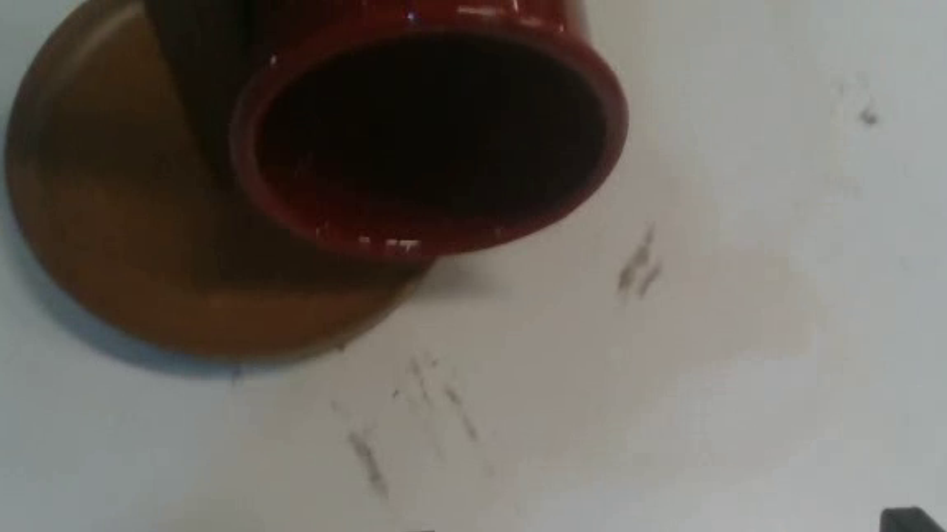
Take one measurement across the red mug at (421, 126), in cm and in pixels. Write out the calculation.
Actual span ≈ 9.8 cm
Endpoints: (231, 126), (628, 126)
Apparent span = 628 - 231 = 397 px
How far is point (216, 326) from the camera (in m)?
0.311
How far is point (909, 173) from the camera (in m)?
0.355
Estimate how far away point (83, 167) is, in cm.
32.7
